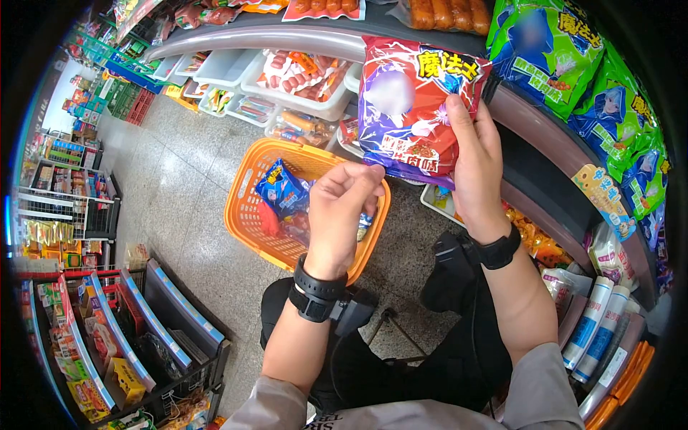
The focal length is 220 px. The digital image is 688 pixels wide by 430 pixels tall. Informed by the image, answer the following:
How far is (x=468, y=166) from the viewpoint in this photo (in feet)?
0.545

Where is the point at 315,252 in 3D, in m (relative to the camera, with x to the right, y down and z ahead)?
(-0.032, 0.035, 0.230)

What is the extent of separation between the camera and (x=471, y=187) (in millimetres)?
172

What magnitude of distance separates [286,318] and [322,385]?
0.611ft

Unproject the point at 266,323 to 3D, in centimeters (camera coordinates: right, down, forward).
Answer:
(-14.3, 18.7, 34.5)

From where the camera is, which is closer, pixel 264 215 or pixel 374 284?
pixel 264 215

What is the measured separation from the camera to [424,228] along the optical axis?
74.2cm

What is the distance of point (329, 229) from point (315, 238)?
2.2 centimetres

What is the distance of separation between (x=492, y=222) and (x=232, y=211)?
64.3 centimetres

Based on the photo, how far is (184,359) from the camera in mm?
583

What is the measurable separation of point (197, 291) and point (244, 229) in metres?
0.663

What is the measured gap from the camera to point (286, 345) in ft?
0.814

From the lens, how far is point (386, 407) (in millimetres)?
228

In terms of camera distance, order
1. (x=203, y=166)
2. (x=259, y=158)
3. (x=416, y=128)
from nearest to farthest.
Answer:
(x=416, y=128)
(x=259, y=158)
(x=203, y=166)

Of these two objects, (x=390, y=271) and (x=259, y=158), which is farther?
(x=390, y=271)

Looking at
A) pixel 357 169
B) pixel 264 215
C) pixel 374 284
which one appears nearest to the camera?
pixel 357 169

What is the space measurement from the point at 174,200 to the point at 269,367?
1.179m

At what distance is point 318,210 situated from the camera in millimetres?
233

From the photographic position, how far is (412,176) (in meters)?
0.223

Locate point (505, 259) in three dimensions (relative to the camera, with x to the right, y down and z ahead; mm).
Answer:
(167, 43, 185)

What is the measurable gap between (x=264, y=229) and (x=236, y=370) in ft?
2.823

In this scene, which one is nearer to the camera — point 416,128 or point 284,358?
point 416,128

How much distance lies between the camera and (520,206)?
0.377 m
